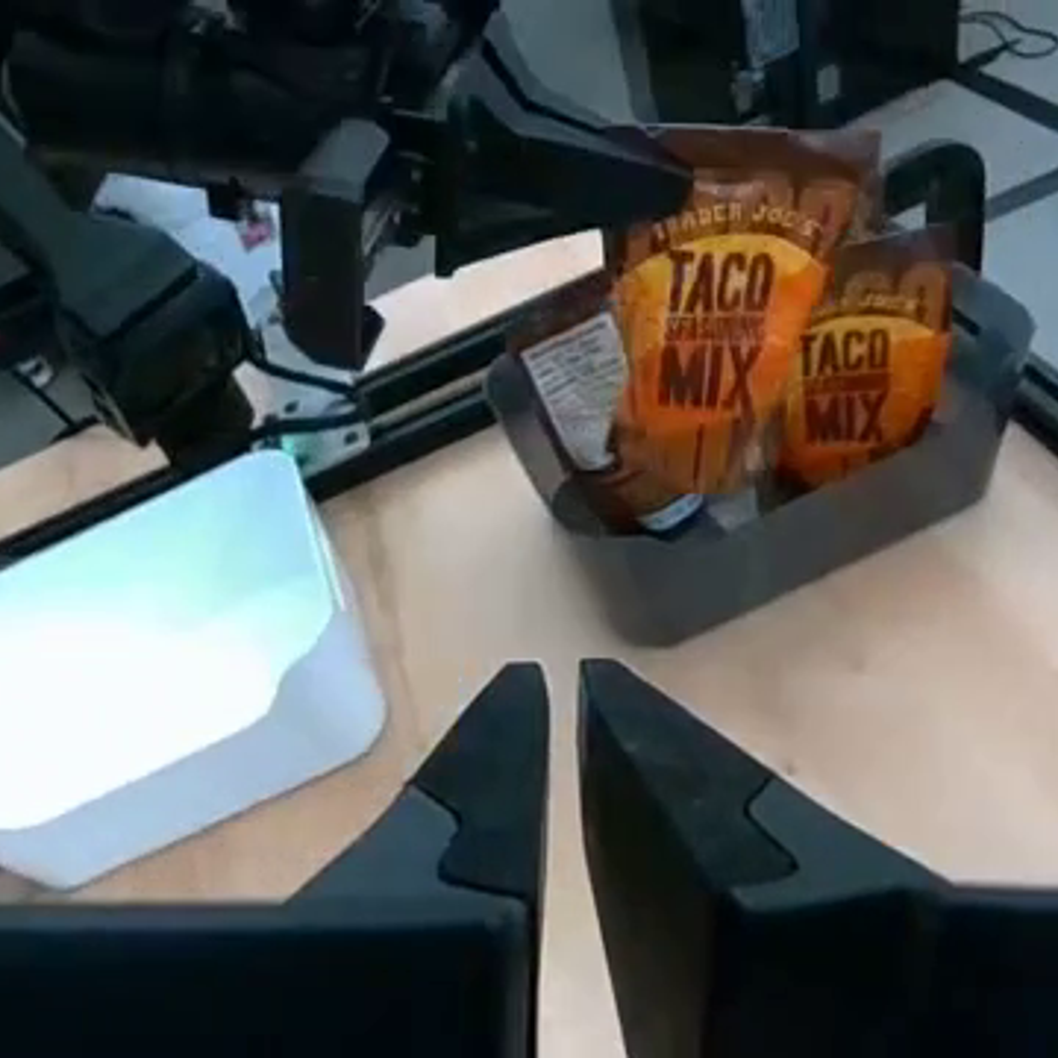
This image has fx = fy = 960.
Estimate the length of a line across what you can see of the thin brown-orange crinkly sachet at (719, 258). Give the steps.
Real span ≈ 12.3 cm
Opposite edges: (647, 469), (764, 130)
Span in pixels = √((764 − 647)² + (469 − 130)²) = 359 px
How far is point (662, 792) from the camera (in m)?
0.073
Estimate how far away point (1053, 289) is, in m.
1.658
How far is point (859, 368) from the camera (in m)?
0.372
